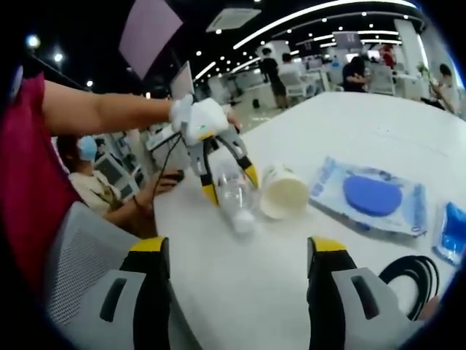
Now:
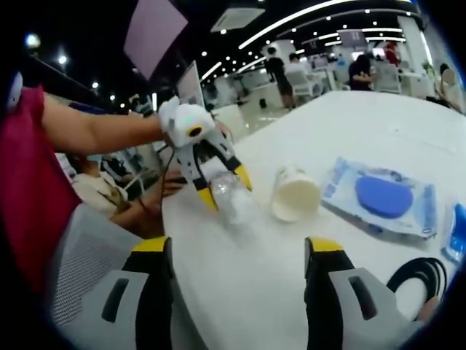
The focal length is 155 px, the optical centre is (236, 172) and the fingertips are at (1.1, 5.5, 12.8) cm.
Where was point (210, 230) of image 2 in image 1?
[208, 227]
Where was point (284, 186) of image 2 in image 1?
[272, 184]
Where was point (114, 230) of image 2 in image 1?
[109, 228]
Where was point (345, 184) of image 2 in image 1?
[333, 183]
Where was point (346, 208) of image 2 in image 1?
[333, 207]
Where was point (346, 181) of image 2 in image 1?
[334, 180]
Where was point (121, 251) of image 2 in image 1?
[115, 250]
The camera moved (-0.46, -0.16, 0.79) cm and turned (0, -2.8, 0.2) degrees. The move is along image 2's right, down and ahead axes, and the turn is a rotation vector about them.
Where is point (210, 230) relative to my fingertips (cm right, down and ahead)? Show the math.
Match in image 1: (208, 227)
Lens distortion: small
Corrected for the turn = (208, 227) rotated by (0, 2.8, -0.2) degrees = (216, 227)
Parallax in x = 216 - 210 = 6 px, too small to triangulate
Depth by eye ≈ 26.6 cm
Right of the camera ≈ -4.7 cm
Down from the camera ≈ 10.6 cm
Offset = (right, down, depth) - fingertips = (-4.7, 10.6, 26.6) - (1.1, 5.5, 12.8) = (-5.8, 5.1, 13.8) cm
If I closed now, would that point be between the fingertips? no
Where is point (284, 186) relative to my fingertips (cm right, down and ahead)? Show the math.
Match in image 1: (272, 184)
Lens distortion: small
Corrected for the turn = (272, 184) rotated by (0, 2.8, -0.2) degrees = (280, 184)
Parallax in x = 280 - 284 = -4 px, too small to triangulate
Depth by eye ≈ 19.0 cm
Right of the camera ≈ 6.1 cm
Down from the camera ≈ 1.8 cm
Offset = (right, down, depth) - fingertips = (6.1, 1.8, 19.0) - (1.1, 5.5, 12.8) = (5.0, -3.7, 6.2) cm
If I closed now, would that point be between the fingertips? no
